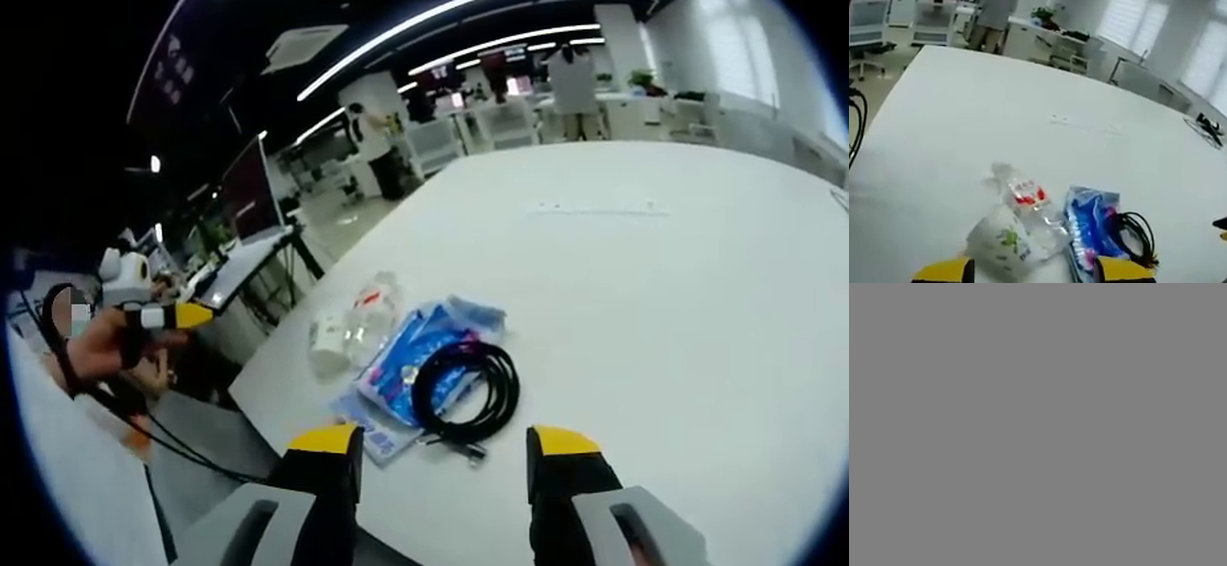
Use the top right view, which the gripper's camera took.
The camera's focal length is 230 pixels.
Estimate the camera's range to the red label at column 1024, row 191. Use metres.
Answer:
about 0.327 m
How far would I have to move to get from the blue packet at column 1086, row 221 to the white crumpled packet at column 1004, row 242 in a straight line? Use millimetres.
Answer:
about 159 mm
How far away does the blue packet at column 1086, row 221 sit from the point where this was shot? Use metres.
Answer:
about 0.352 m
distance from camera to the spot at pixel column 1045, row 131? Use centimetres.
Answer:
about 60.6 cm
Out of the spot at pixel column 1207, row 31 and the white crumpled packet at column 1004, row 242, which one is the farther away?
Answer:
the spot at pixel column 1207, row 31
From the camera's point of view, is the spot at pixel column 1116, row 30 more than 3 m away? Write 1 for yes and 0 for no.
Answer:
1
